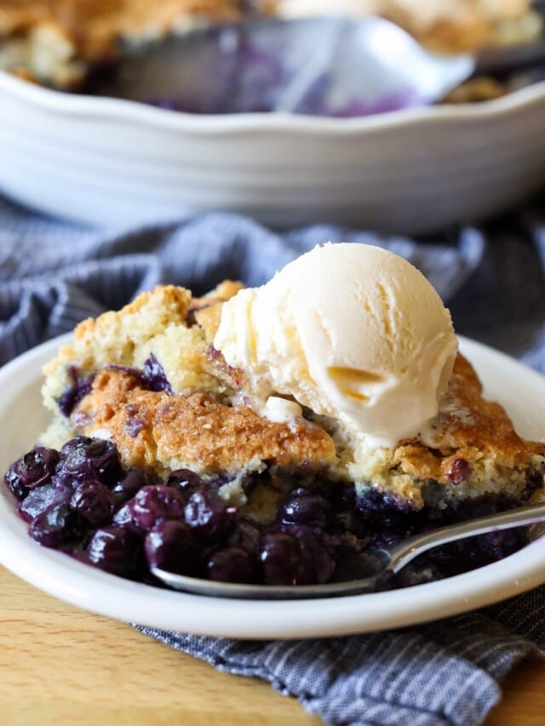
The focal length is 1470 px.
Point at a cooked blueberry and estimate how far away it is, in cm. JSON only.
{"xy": [150, 508], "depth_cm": 32.5}
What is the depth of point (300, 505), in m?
0.338
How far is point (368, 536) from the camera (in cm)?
34.7
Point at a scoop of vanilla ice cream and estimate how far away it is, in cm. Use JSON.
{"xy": [347, 339], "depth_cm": 34.2}
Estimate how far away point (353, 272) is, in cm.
34.8
